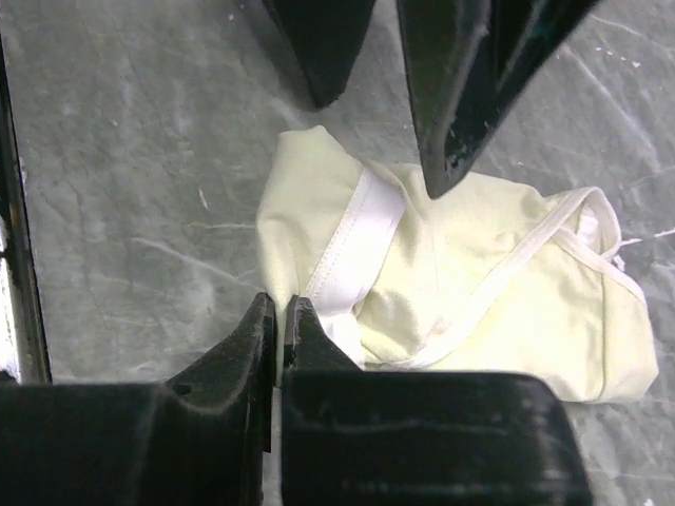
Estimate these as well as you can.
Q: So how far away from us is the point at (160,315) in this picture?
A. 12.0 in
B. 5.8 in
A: B. 5.8 in
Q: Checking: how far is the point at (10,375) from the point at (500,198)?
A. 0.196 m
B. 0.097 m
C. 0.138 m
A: A. 0.196 m
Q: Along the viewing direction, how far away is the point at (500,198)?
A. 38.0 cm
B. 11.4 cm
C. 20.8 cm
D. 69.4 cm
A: C. 20.8 cm
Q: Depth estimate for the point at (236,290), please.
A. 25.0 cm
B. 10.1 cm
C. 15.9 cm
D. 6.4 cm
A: C. 15.9 cm
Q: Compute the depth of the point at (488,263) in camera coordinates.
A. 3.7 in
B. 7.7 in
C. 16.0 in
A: B. 7.7 in
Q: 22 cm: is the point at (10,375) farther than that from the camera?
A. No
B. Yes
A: A. No
